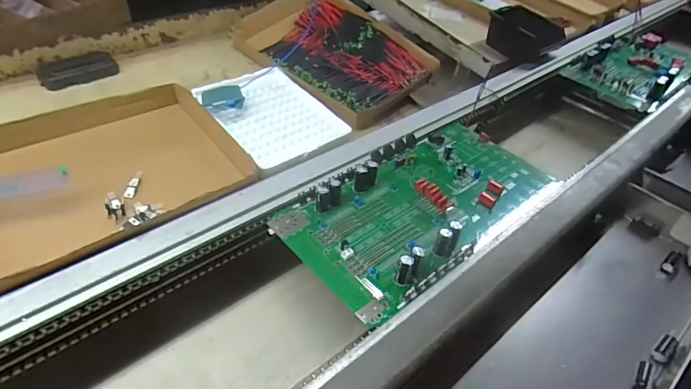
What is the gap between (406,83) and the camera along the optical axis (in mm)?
730

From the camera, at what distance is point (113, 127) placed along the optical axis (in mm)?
601

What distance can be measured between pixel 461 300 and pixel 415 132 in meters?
0.281

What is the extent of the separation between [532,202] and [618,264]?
131mm

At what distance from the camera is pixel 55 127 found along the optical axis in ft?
1.828

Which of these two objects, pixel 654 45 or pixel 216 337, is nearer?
pixel 216 337

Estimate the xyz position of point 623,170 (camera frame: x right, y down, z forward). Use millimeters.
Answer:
(389, -33, 594)

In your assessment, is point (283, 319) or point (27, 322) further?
point (283, 319)

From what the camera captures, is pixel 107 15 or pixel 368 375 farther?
pixel 107 15

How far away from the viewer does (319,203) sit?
50.7 centimetres

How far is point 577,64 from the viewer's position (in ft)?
2.761

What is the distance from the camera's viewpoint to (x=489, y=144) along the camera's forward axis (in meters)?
0.640

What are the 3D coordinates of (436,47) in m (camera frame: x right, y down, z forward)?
(0.192, -0.308, 0.892)

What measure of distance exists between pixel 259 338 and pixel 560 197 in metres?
0.413

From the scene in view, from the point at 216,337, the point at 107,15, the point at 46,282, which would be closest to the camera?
the point at 46,282

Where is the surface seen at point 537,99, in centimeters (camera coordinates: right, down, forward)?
(41.7, -20.5, 92.2)

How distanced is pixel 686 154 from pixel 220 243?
2.519 feet

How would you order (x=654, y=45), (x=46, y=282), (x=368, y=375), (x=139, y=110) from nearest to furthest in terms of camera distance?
1. (x=368, y=375)
2. (x=46, y=282)
3. (x=139, y=110)
4. (x=654, y=45)

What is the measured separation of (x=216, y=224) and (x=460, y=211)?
29.2cm

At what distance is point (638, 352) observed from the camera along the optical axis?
455 mm

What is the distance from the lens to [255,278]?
0.560 meters

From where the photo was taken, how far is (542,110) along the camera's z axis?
0.916 metres

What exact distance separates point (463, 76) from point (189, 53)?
0.528 meters
